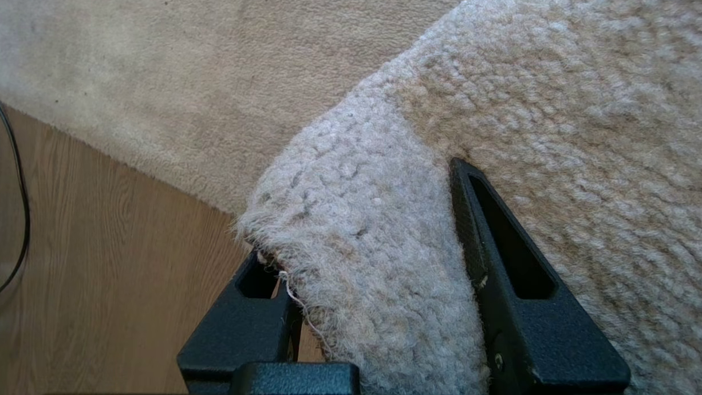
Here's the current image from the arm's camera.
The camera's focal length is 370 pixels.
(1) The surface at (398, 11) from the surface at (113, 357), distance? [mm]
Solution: 485 millimetres.
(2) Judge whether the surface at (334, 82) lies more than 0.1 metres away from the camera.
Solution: Yes.
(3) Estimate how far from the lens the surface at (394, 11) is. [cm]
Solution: 30.2 centimetres.
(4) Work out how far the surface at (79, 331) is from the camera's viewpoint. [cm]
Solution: 46.0 centimetres.
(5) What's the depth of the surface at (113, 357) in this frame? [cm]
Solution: 43.1 centimetres.
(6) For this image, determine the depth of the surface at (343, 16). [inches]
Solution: 12.8 inches.
